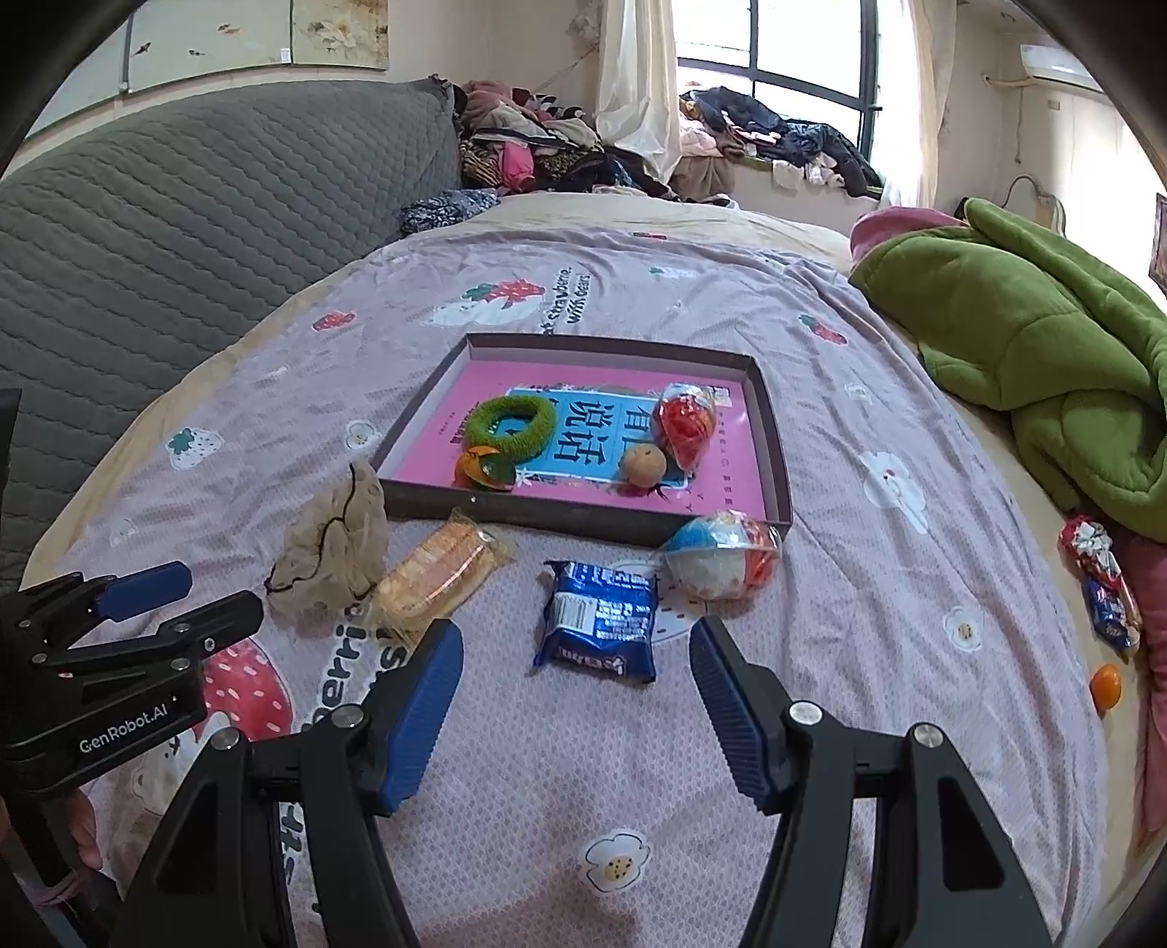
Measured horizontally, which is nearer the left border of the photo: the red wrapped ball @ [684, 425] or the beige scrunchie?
the beige scrunchie
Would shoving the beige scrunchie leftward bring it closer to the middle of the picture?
no
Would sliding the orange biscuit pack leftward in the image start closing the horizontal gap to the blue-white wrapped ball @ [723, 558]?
no
